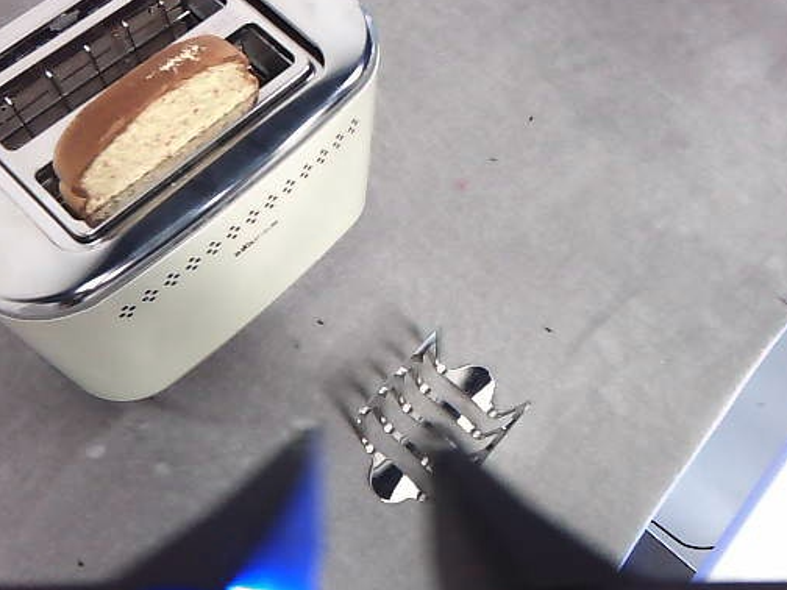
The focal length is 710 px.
How wide does the bread measure? Use a full sentence.

Width-wise, the bread comes in at 0.041 m.

Looking at this picture, how long is the bread? Use a full sentence.

The maximum extent of the bread is roughly 0.104 m.

Please give distance of the bread located at x=195, y=88 from the toaster located at x=130, y=298. Use a full sentence.

The distance separating the bread located at x=195, y=88 and the toaster located at x=130, y=298 is roughly 0.106 m.

What's the range from the camera to the bread? Use a full sentence.

In this image, the depth of the bread is roughly 0.320 m.

